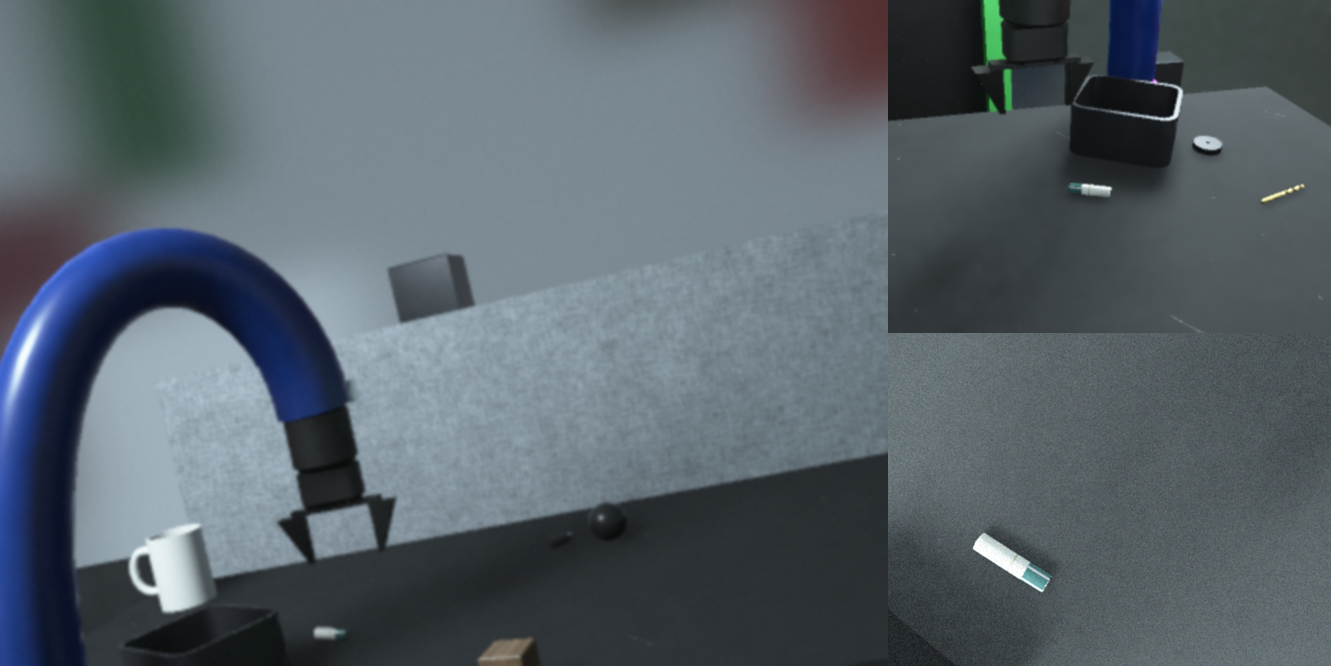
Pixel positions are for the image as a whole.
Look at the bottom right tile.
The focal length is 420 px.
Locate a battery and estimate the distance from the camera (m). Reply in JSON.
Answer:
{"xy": [1012, 562], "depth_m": 0.214}

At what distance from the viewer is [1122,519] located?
8.81 inches

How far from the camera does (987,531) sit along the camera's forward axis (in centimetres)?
22.3

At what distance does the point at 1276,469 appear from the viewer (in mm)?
224

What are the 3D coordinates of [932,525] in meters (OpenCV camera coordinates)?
(-0.100, 0.015, 0.222)

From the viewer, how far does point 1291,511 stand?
225 mm

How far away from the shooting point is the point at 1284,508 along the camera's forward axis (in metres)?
0.23

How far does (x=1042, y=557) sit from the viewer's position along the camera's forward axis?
0.22 m

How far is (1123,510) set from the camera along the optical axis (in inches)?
8.80

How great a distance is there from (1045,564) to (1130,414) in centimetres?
9.3

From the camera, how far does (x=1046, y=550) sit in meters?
0.22

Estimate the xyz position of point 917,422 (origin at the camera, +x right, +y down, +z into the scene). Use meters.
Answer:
(-0.110, -0.045, 0.219)

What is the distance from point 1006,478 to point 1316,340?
0.20 meters
